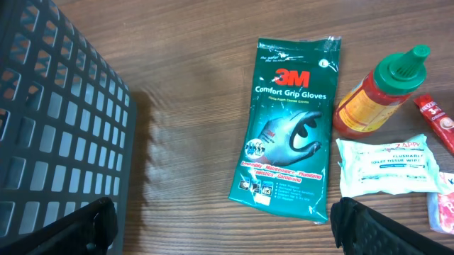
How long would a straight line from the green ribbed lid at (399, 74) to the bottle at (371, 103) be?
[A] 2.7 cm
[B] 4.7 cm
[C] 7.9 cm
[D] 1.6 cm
[B]
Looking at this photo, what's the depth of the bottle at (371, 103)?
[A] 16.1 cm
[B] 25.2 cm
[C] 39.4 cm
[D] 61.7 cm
[B]
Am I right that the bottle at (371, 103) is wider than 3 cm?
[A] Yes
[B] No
[A]
